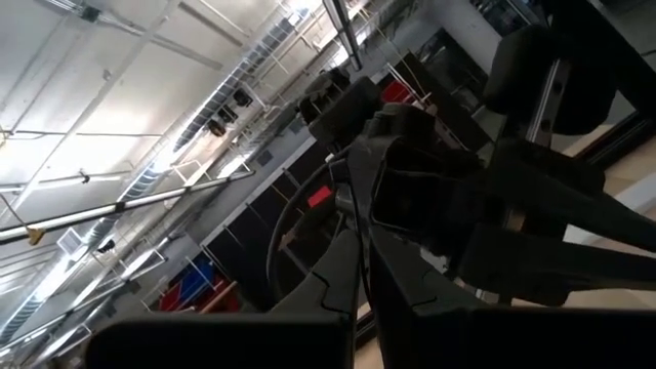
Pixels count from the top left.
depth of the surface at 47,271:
4.12 metres
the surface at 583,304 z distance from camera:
0.34 metres
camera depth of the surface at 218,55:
3.80 metres
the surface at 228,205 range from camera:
5.17 metres
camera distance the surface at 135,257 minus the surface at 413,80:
1.26 metres
